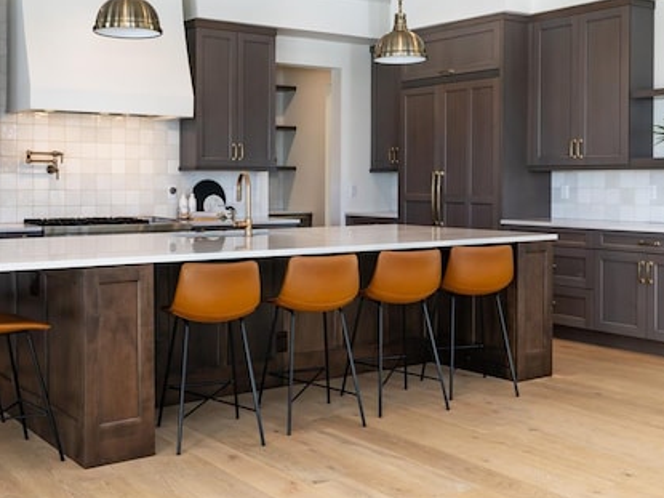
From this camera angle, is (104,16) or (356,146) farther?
(356,146)

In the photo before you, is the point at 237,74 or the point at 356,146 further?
the point at 356,146

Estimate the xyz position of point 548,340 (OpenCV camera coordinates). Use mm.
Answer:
(1312, 554, 5398)

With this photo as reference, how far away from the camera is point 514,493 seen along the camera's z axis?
333 cm

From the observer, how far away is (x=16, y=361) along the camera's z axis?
4.17 meters

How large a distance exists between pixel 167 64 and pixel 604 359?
12.7 ft

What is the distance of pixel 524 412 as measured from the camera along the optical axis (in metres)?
4.54

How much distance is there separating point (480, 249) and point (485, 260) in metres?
0.07

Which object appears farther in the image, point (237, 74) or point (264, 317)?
point (237, 74)

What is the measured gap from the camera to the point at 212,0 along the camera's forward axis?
7.05 meters

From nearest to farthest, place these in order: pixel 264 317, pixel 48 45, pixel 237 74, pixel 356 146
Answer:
pixel 264 317 → pixel 48 45 → pixel 237 74 → pixel 356 146

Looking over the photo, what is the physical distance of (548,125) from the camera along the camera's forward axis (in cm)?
704

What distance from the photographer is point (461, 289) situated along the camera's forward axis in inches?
190

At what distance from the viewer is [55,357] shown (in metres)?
3.76

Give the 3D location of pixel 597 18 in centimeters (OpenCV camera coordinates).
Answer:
(200, -174, 660)

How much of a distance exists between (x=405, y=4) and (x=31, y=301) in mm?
4969

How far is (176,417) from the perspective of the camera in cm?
431

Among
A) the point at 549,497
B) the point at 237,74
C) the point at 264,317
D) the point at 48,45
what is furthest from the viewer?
the point at 237,74

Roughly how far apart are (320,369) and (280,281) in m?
0.59

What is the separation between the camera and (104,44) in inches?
250

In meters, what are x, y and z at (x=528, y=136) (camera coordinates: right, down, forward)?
(1.60, -0.92, 7.15)

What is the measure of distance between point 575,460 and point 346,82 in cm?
539

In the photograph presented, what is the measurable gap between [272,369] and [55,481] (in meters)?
1.69
